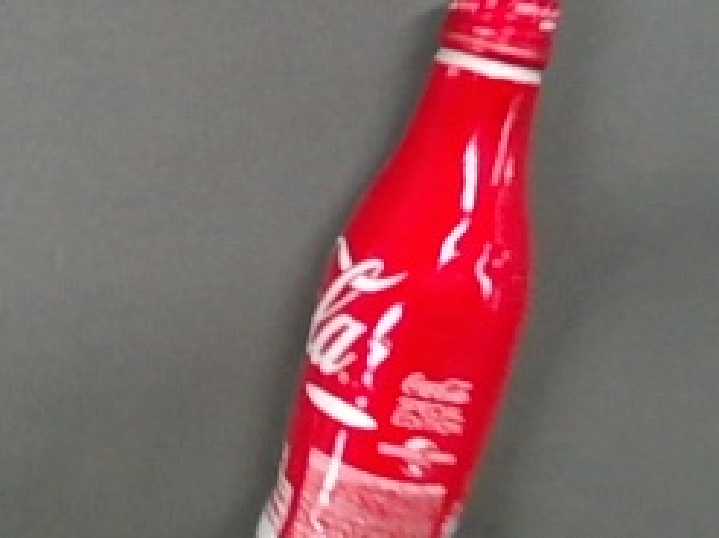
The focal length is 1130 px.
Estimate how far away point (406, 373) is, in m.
0.268
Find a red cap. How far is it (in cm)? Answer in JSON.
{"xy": [496, 18], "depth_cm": 26.9}
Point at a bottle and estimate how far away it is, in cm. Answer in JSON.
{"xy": [417, 315], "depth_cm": 26.7}
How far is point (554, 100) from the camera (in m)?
0.310
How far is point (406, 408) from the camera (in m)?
0.269
